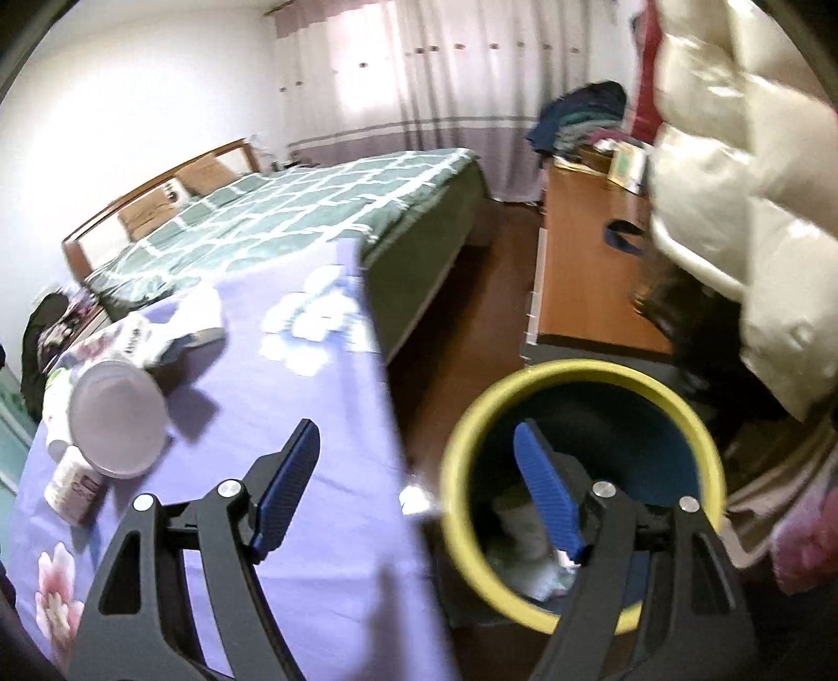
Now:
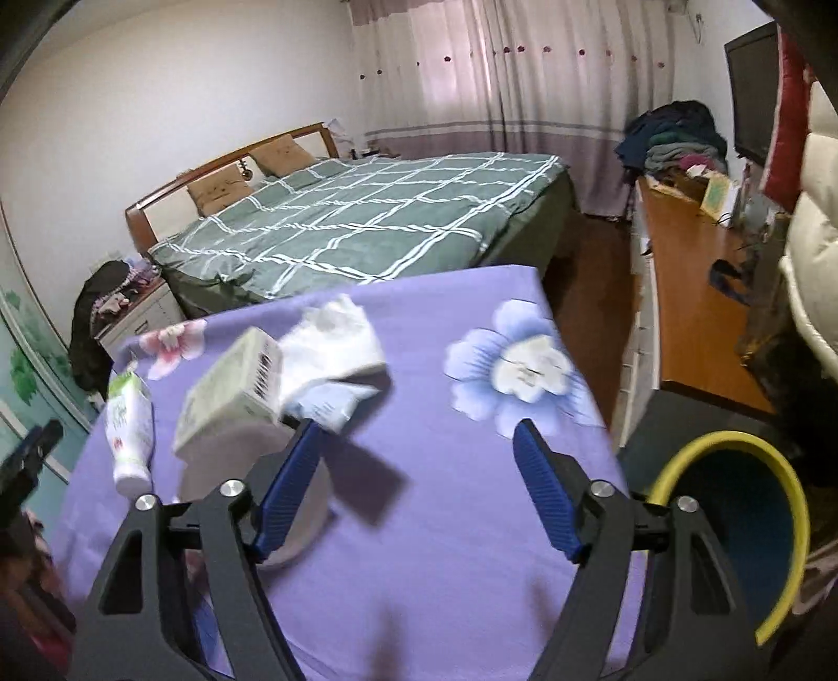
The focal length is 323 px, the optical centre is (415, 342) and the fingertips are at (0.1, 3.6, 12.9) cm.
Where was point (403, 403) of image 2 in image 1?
[231, 356]
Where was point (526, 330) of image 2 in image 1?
[328, 287]
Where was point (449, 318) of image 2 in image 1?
[277, 289]
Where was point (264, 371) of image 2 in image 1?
[134, 339]
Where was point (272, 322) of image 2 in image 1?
[156, 315]
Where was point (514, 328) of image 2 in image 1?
[318, 287]
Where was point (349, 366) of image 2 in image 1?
[195, 332]
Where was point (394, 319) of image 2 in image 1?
[239, 297]
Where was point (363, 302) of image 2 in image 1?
[219, 287]
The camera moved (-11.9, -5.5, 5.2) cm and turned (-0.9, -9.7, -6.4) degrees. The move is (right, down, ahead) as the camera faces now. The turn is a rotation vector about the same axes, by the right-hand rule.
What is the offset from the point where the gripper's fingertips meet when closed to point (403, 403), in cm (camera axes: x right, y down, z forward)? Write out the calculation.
In image 1: (231, 356)
Lens distortion: too large to triangulate
Depth ≈ 24.4 cm
Right of the camera = (x - centre x) * depth / focal length = (403 - 415) * 24.4 / 323 = -0.9 cm
Down from the camera = (y - centre y) * depth / focal length = (403 - 342) * 24.4 / 323 = 4.6 cm
From the fingertips = (right, down, depth) - fingertips = (-0.9, 4.6, 24.4) - (0.1, 3.6, 12.9) = (-1.0, 1.0, 11.5) cm
If I closed now, would that point be between the fingertips? no
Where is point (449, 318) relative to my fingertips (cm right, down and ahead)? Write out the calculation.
In image 1: (277, 289)
Lens distortion: too large to triangulate
Depth ≈ 29.4 cm
Right of the camera = (x - centre x) * depth / focal length = (449 - 415) * 29.4 / 323 = 3.1 cm
Down from the camera = (y - centre y) * depth / focal length = (318 - 342) * 29.4 / 323 = -2.2 cm
From the fingertips = (right, down, depth) - fingertips = (3.1, -2.2, 29.4) - (0.1, 3.6, 12.9) = (3.0, -5.8, 16.5) cm
If I closed now, would that point be between the fingertips? no
